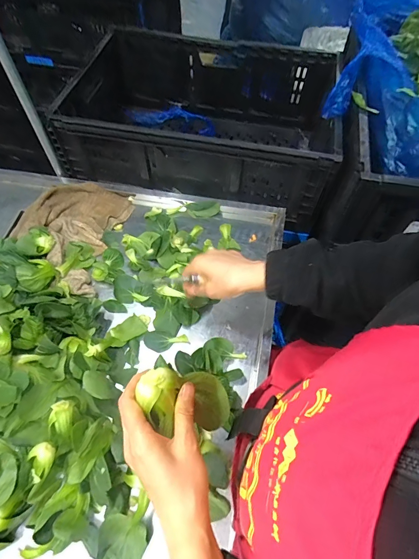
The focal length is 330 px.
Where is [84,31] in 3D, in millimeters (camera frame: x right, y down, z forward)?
(-386, -764, 1023)

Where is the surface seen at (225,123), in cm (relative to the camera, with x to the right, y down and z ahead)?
(4.7, -45.2, 95.8)

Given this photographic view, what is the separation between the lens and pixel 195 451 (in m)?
0.315

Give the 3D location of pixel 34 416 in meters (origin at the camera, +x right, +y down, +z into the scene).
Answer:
(-0.250, 0.196, 0.473)

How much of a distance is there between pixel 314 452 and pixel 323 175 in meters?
0.570

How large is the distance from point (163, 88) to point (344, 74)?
0.535 m

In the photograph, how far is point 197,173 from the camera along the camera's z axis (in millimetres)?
724

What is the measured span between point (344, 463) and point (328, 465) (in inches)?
0.53

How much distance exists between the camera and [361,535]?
154 millimetres

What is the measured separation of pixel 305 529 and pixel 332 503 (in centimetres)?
3.3

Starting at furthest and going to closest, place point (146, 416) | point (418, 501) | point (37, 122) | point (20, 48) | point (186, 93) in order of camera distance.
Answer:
1. point (20, 48)
2. point (186, 93)
3. point (37, 122)
4. point (146, 416)
5. point (418, 501)

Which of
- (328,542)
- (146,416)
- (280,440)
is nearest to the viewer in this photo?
(328,542)

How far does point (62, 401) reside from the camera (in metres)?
0.497

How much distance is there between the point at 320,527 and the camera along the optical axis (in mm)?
183

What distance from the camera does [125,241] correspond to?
70.4 centimetres

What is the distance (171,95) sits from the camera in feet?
3.257

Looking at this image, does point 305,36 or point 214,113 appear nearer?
point 214,113

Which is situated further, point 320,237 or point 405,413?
point 320,237

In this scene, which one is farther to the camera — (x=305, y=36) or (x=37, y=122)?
(x=305, y=36)

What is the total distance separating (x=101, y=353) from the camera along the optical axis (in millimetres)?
557

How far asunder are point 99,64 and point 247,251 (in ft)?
2.381

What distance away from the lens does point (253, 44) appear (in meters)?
0.809

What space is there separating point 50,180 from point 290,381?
2.288 ft
